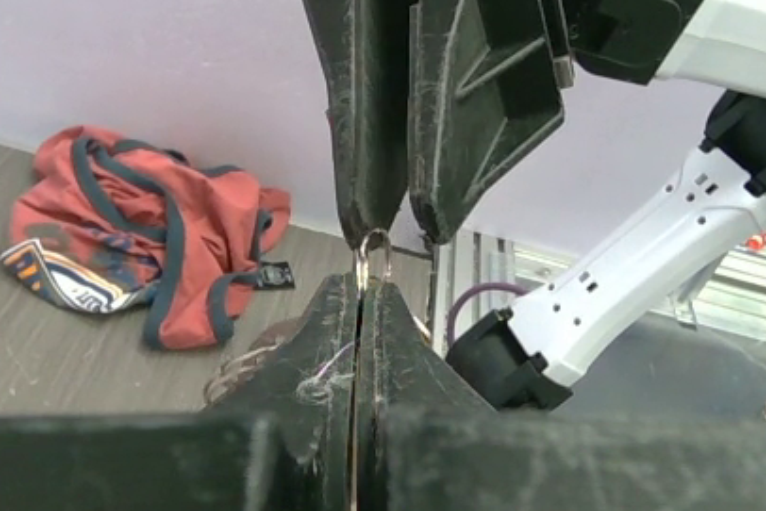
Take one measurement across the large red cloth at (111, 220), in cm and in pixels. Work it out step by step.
True span ≈ 23.2 cm
Edge pixels: (32, 187), (254, 282)
Span in the image = √((254 - 32)² + (282 - 187)²) = 241 px
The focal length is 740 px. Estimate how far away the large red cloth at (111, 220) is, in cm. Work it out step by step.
Distance = focal length × true span / span in the image = 740 × 23.2 / 241 = 71.2 cm
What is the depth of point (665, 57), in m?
0.331
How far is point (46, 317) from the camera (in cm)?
64.9
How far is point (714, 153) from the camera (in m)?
0.502
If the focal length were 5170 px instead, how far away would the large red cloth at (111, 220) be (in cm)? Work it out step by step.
Distance = focal length × true span / span in the image = 5170 × 23.2 / 241 = 497.7 cm
